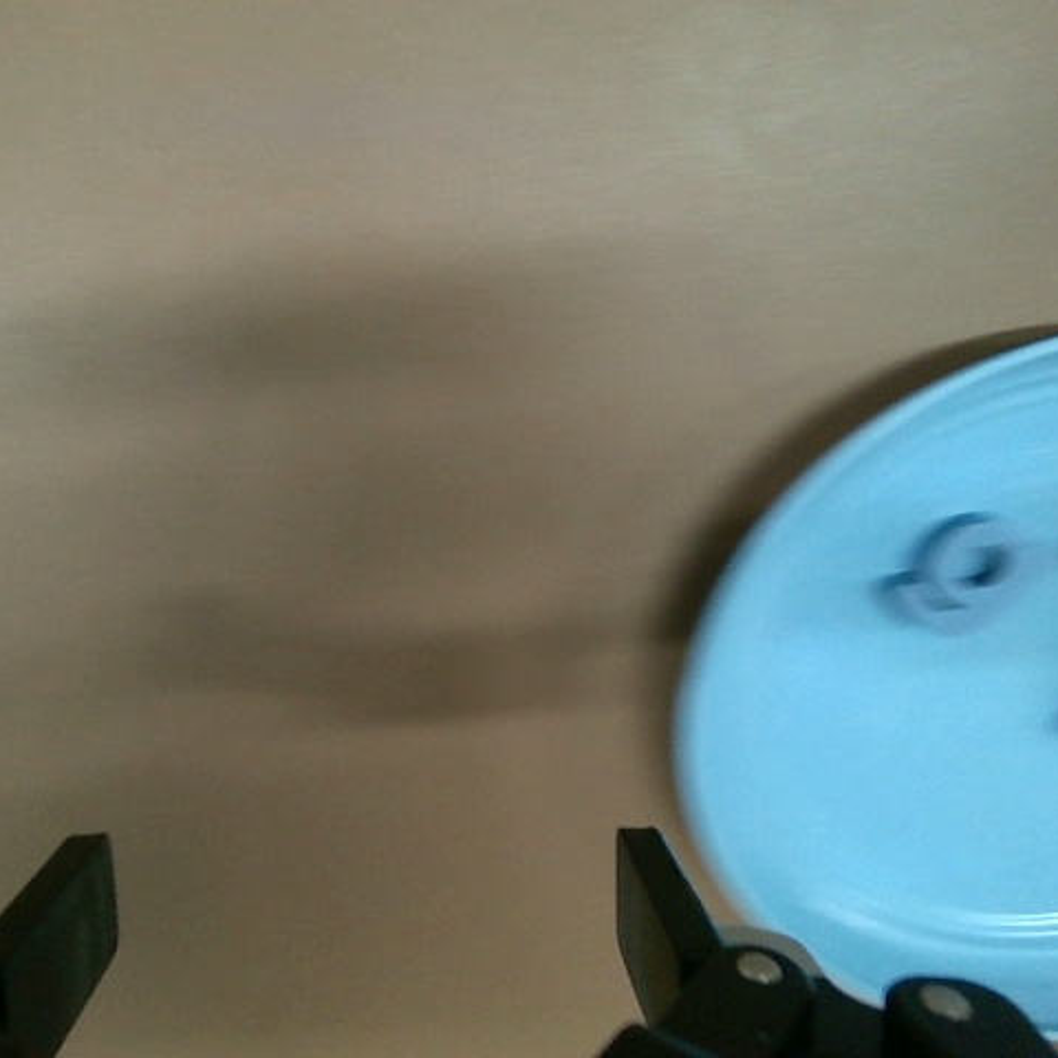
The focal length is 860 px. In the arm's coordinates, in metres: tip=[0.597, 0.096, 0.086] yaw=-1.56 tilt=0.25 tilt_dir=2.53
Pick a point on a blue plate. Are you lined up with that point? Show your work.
Blue plate: pixel (900, 732)
Where the gripper would land: (427, 642)
Error right in the image ≈ 0.131 m
Error up in the image ≈ -0.018 m
Image right, in the arm's axes = (cos(yaw), sin(yaw)) = (cos(-1.56), sin(-1.56)) = (0.011, -1.000)
Image up, in the arm's axes = (-sin(yaw), cos(yaw)) = (1.000, 0.011)
Move = error right × image right + error up × image up = 0.131 × (0.011, -1.000) + (-0.018) × (1.000, 0.011) = (-0.017, -0.131) m
Goal = tip + move = (0.597, 0.096) + (-0.017, -0.131) = (0.580, -0.035) m
Distance to move = √((-0.017)² + (-0.131)²) = 0.132 m
Lined up (within 0.02 m)? 0.132 ≥ 0.02, so no
